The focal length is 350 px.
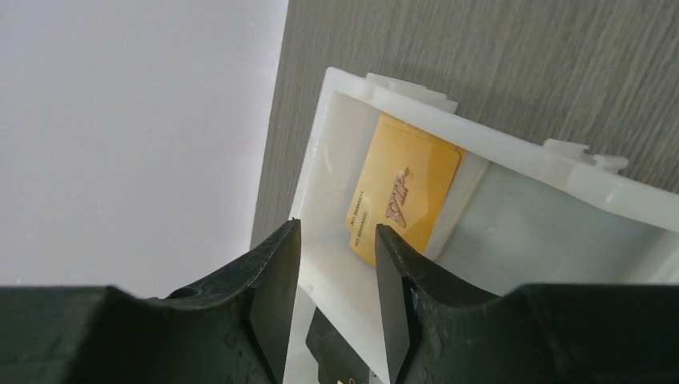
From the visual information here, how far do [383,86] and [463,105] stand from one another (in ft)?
0.248

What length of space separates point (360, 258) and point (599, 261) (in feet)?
0.412

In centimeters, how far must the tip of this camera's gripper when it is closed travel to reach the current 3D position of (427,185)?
6.3

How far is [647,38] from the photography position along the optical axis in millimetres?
149

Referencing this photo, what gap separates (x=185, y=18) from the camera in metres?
0.307

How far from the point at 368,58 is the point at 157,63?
0.191 metres

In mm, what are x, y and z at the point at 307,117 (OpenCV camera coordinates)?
(-32, -72, 328)

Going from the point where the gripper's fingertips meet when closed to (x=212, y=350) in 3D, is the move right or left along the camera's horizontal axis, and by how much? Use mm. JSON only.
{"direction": "left", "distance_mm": 17}

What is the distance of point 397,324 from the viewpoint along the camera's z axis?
0.090 m

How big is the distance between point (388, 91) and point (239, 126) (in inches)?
10.52

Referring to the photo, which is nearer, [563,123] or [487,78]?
[563,123]

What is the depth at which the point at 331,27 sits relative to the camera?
0.294 m

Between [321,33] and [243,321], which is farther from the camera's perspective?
[321,33]

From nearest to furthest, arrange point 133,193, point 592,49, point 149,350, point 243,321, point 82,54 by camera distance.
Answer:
point 149,350, point 243,321, point 592,49, point 82,54, point 133,193

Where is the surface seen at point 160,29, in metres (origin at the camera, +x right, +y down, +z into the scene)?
(-0.158, -0.143, 0.299)

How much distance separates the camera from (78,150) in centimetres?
29.9

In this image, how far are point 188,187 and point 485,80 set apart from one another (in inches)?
12.28

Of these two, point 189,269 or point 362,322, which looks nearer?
point 362,322

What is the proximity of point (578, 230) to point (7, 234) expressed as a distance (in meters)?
0.422

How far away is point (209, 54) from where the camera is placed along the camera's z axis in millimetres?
332

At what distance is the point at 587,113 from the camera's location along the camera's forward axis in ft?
0.547

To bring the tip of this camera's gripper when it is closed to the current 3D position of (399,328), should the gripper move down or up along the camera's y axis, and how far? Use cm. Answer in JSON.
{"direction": "down", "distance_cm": 1.7}

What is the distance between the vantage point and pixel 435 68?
0.225 metres

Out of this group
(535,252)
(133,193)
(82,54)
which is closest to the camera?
(535,252)

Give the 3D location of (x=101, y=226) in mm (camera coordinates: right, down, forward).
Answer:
(-236, 33, 337)

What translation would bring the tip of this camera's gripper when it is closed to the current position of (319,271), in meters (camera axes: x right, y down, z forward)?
(-0.010, 0.030, 0.056)

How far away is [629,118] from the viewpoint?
0.155 m
